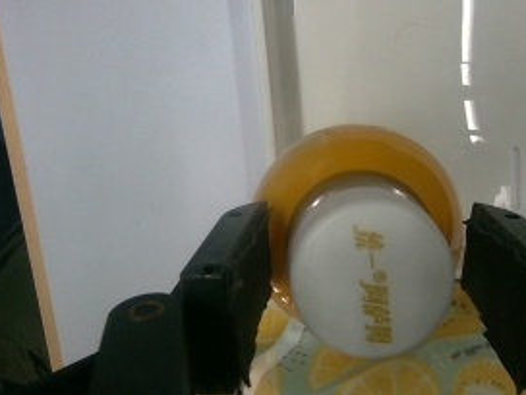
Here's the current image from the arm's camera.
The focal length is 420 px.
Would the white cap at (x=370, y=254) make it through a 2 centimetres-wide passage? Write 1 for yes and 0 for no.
0
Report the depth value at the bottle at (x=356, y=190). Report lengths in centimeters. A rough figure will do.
9 centimetres.
